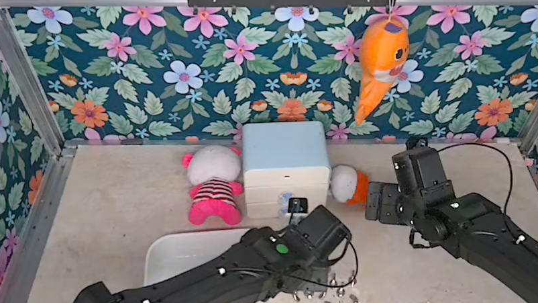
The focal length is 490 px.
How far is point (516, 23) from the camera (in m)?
1.017
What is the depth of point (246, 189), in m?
0.999
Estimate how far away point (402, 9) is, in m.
0.996
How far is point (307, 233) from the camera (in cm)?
66.0
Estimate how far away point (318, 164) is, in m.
0.971
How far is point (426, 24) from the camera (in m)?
1.021
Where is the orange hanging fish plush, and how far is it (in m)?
(386, 37), 0.935 m
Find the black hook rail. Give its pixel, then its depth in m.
(354, 0), 0.934 m
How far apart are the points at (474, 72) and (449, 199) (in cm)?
55.0
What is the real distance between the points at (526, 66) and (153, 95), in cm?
85.2
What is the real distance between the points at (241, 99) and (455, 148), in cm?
55.8
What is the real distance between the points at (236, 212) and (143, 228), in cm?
20.3
